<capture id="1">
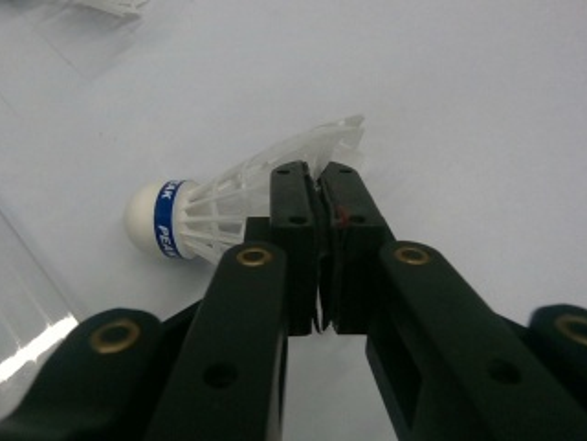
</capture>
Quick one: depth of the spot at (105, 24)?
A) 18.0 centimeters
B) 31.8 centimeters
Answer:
A)
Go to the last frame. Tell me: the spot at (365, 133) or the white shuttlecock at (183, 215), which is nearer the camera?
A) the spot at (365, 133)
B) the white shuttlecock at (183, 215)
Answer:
B)
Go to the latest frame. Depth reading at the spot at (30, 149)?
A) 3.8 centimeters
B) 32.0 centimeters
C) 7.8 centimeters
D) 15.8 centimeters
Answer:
D)
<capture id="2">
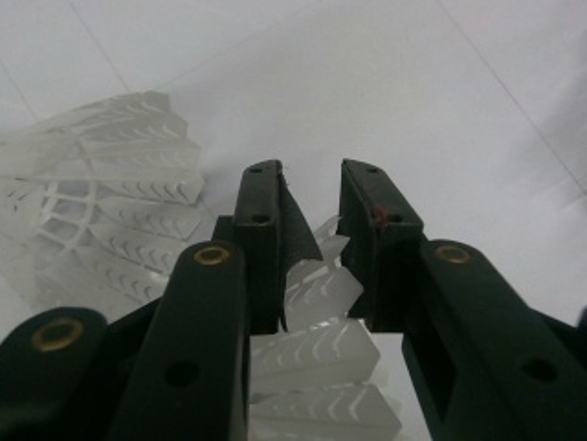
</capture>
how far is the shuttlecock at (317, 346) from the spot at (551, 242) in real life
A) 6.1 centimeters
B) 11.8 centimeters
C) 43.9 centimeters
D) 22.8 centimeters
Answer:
B)
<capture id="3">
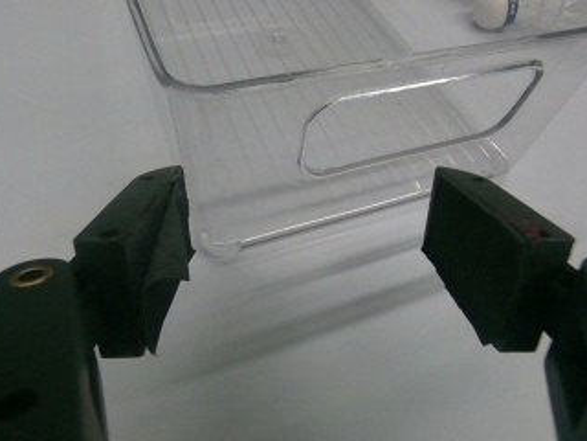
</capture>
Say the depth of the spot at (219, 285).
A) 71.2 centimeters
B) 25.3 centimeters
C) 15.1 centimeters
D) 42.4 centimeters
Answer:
C)
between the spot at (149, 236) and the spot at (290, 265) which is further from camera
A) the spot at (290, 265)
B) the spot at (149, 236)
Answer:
A)
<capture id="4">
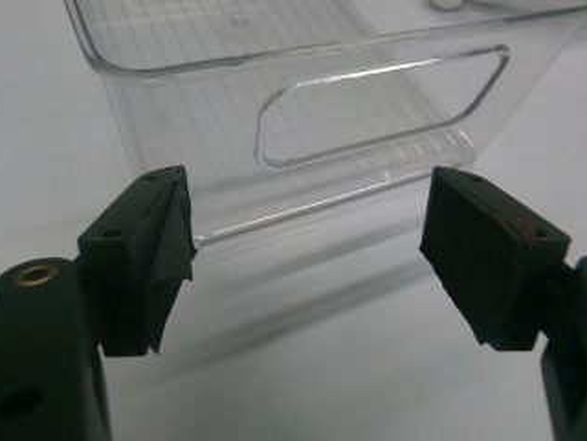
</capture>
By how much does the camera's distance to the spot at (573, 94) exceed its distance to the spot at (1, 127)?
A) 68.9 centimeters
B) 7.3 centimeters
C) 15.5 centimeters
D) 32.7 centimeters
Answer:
B)
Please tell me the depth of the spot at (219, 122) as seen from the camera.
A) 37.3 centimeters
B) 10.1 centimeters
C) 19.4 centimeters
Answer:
B)
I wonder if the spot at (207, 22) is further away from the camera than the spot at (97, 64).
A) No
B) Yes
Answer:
B)
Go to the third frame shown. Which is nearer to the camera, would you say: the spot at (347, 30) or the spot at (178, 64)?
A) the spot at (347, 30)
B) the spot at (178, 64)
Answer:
B)
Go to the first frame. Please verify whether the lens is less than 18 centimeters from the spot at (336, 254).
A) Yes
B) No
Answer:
A)
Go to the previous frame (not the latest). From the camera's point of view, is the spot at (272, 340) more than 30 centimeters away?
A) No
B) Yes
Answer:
A)
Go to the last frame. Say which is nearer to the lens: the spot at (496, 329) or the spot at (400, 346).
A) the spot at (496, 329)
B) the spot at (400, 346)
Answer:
A)
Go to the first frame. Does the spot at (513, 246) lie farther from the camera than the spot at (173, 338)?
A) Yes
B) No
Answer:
A)
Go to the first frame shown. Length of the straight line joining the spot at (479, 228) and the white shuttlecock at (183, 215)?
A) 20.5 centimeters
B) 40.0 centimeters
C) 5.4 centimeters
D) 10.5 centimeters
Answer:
D)
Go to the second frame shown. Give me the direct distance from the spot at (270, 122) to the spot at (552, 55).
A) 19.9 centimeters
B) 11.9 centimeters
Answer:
B)
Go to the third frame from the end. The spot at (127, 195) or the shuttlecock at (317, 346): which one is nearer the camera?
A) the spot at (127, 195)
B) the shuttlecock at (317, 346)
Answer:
B)
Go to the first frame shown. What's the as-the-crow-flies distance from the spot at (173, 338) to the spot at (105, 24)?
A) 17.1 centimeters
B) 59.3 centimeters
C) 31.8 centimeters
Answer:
A)
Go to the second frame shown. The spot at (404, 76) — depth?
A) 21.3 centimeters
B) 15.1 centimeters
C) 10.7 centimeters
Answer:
B)
